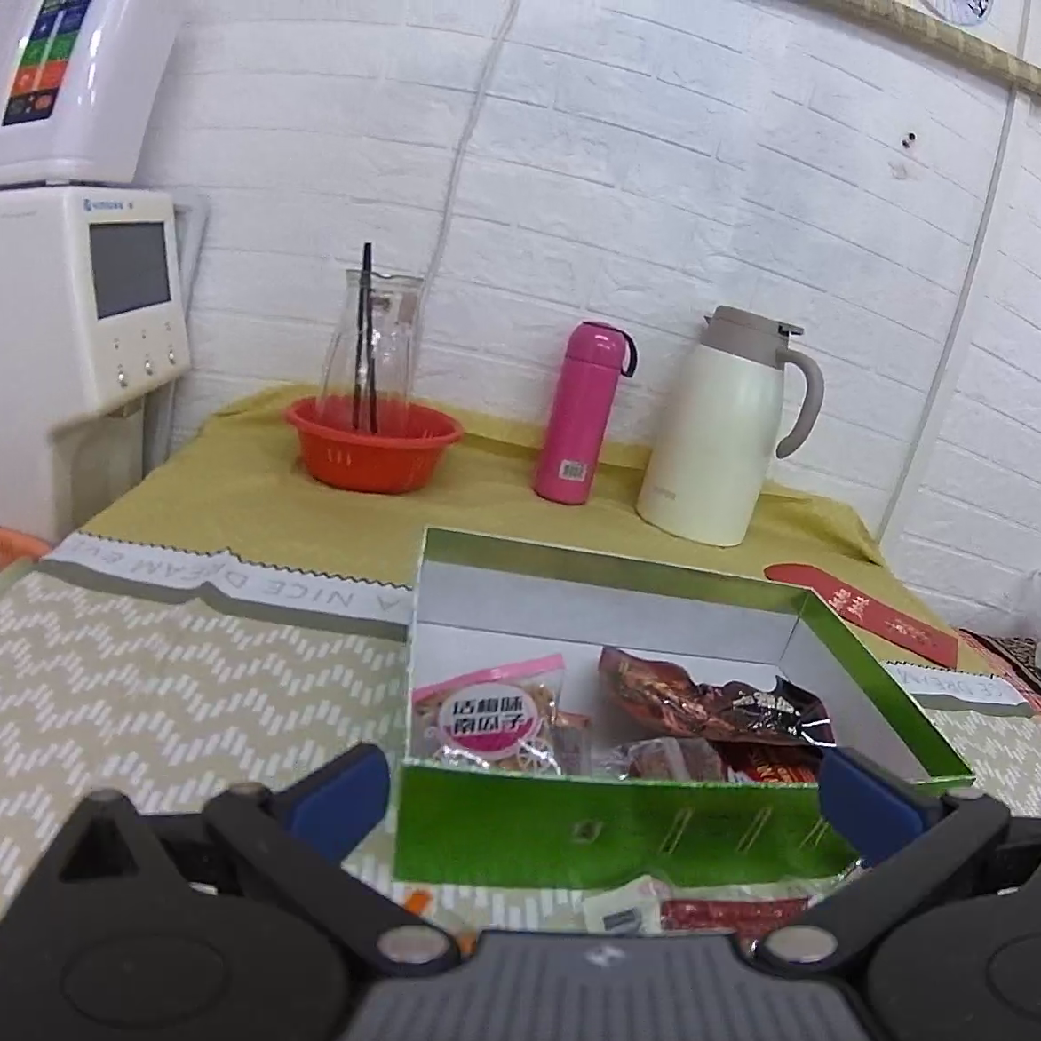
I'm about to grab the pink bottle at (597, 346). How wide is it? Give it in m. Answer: About 0.061 m.
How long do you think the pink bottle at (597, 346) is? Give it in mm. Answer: around 199 mm
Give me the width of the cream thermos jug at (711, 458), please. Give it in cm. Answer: Approximately 14.5 cm.
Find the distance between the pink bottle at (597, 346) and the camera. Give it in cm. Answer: Depth: 66.5 cm.
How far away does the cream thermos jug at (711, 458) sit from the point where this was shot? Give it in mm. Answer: 695 mm from the camera.
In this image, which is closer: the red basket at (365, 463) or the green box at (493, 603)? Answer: The green box is nearer.
